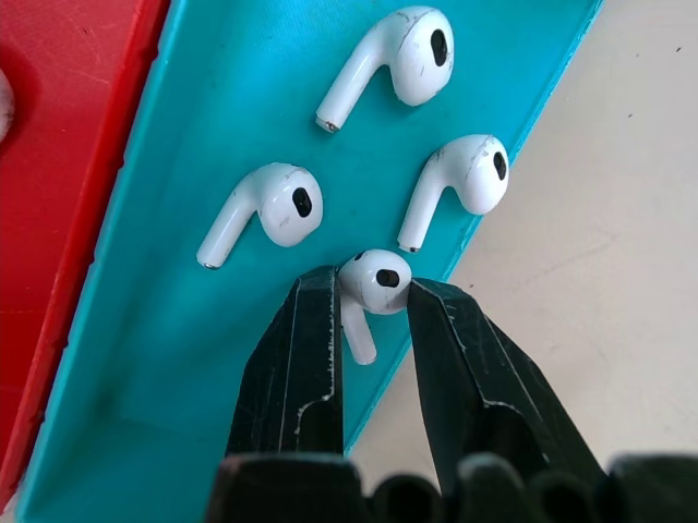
From the lens, point <25, 279> is about 9 cm away.
In this photo, of point <357, 86> and point <624, 402>, the more distant one is point <624, 402>.
The teal tray seen at <165, 361> has a depth from the camera of 10 cm.
